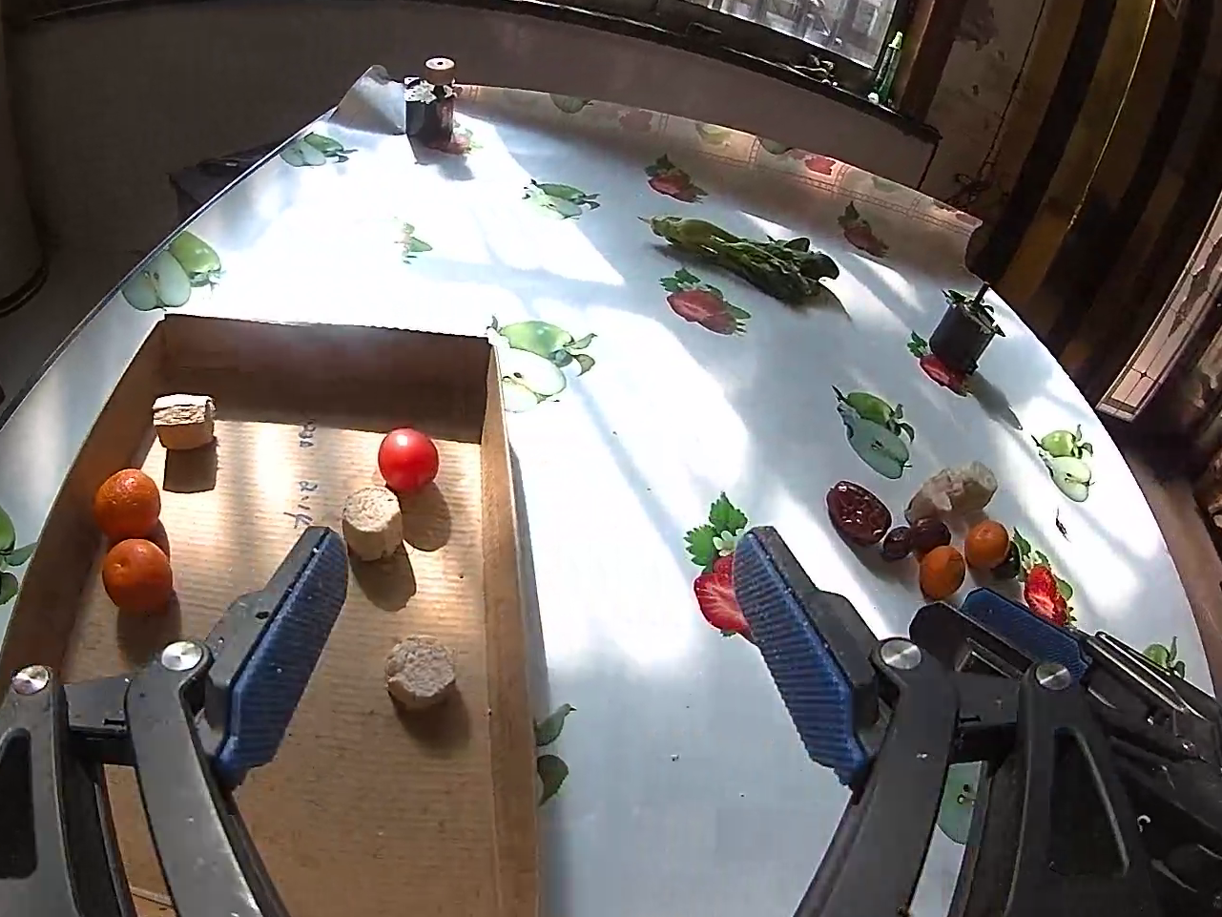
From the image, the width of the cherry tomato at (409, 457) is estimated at 29 millimeters.
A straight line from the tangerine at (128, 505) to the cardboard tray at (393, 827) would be 176 millimeters long.
